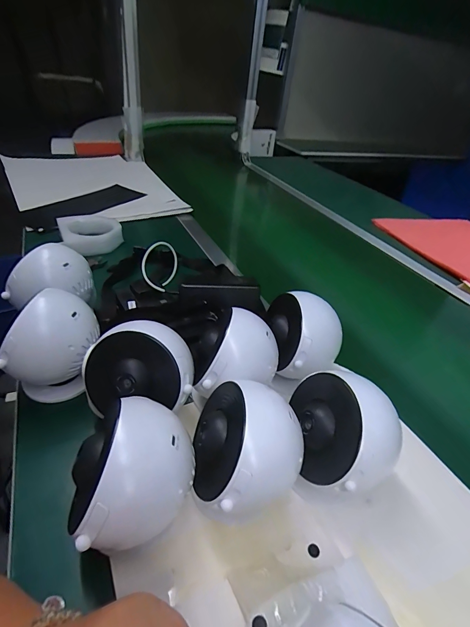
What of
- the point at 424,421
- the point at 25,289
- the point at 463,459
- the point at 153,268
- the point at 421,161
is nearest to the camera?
the point at 25,289

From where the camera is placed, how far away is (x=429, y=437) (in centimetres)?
114.4

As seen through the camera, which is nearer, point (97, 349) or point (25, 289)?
point (97, 349)

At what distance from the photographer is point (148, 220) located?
2.744 ft

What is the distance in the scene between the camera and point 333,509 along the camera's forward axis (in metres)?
0.32

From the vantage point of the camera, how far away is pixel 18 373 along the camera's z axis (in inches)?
13.88

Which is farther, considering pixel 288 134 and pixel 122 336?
pixel 288 134

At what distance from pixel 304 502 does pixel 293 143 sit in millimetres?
2182

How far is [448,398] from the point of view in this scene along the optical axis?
1.12 meters

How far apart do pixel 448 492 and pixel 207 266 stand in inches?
18.82

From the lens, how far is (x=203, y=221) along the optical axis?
63.34 inches

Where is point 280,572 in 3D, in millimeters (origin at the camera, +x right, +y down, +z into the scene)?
(39, 218, 281)

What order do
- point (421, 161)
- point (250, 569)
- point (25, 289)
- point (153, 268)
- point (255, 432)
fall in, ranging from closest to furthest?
point (255, 432), point (250, 569), point (25, 289), point (153, 268), point (421, 161)

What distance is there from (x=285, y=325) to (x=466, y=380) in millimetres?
1006

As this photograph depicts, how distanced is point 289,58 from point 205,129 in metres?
0.60

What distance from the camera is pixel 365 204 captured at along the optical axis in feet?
4.71

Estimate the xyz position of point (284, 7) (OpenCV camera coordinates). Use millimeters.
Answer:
(256, -1589, 1732)

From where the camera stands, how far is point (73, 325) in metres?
0.36

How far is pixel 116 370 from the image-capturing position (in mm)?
321

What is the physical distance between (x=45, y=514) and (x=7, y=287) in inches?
10.60

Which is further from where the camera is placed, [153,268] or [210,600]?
[153,268]

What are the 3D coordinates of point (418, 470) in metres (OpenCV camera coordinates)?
(0.200, 0.171, 0.363)

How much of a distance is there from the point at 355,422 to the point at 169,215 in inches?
28.65
